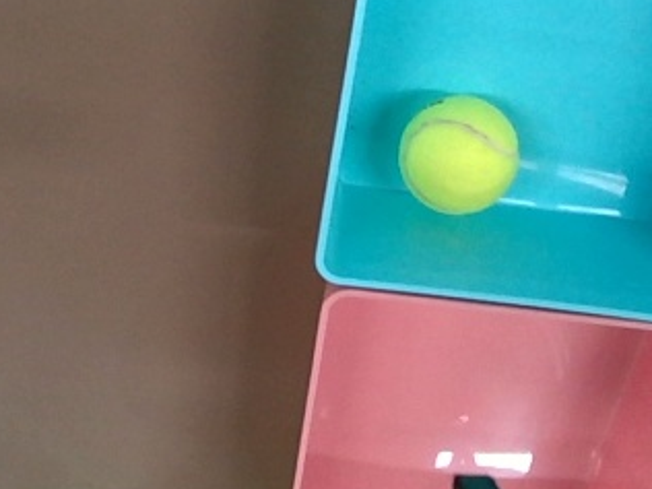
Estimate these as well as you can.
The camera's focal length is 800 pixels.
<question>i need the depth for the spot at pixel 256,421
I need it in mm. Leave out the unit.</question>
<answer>602</answer>
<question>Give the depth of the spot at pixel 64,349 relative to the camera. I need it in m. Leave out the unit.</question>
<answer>0.567</answer>
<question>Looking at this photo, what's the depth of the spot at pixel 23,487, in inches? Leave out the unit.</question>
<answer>25.2</answer>
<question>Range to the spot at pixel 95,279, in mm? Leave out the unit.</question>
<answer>537</answer>
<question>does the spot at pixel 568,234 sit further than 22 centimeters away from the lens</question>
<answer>Yes.</answer>
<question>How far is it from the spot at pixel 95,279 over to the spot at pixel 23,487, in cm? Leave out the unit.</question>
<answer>21.8</answer>
